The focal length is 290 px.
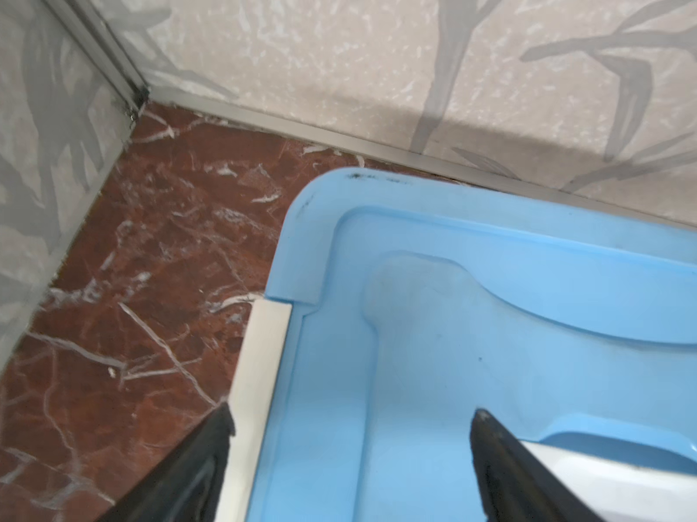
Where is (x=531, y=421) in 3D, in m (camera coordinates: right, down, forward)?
(0.078, 0.064, 0.125)

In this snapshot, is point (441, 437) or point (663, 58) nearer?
point (441, 437)

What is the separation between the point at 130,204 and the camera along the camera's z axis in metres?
0.333

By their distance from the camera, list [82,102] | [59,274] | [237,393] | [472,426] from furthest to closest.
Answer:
[82,102], [59,274], [237,393], [472,426]

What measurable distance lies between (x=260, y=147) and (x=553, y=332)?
0.346m

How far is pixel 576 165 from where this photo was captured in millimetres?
349

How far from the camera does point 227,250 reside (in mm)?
324

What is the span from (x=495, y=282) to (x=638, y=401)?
7.6 cm

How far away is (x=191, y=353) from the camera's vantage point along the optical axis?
0.964 ft

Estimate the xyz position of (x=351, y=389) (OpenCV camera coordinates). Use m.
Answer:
(0.001, 0.051, 0.125)

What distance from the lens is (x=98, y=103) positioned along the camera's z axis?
1.230ft

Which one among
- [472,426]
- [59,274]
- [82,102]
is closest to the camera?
[472,426]

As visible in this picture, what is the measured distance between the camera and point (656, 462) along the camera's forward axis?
4.85 inches

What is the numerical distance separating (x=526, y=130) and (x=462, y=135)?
0.067 m

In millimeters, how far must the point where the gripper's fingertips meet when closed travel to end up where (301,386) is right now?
35

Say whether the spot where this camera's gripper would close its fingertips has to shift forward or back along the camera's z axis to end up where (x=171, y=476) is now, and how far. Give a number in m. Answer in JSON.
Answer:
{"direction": "back", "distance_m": 0.027}

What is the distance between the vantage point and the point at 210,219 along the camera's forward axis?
1.094ft

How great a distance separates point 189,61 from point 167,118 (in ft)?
0.229

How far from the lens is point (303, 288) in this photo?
0.133 meters

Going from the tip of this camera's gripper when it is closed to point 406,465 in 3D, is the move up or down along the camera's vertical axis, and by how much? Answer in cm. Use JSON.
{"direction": "down", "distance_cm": 2.6}

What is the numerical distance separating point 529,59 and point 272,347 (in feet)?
1.023

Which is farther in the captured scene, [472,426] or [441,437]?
[441,437]

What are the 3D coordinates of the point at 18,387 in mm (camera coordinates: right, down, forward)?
(-313, 112, 278)

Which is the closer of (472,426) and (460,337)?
(472,426)

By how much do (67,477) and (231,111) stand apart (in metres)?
0.399

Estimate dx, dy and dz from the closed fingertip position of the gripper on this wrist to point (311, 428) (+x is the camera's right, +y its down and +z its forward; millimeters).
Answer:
(-15, 13, 26)

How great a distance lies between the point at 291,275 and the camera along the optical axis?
0.441 ft
